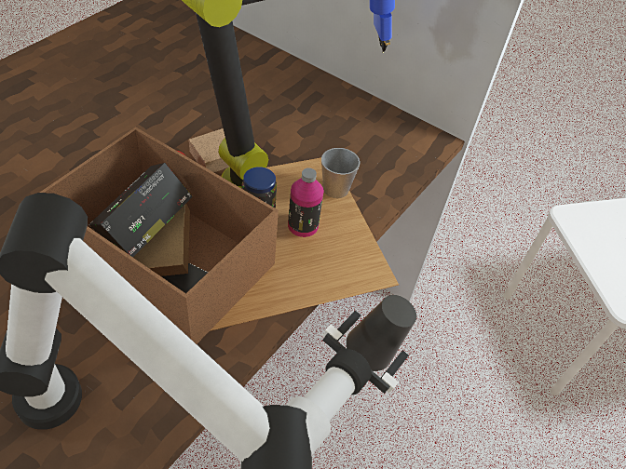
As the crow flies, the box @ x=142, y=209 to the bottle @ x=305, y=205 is 1.1 feet.
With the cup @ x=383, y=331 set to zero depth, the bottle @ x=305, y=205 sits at 1.3 feet.
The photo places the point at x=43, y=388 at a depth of 3.1 feet.
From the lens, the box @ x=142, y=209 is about 3.9 feet away.
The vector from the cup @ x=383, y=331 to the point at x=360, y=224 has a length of 1.8 feet.
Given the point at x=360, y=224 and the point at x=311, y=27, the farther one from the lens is the point at x=311, y=27.
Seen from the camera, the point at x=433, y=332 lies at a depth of 7.0 feet.
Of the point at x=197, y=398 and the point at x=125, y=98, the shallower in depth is the point at x=197, y=398.
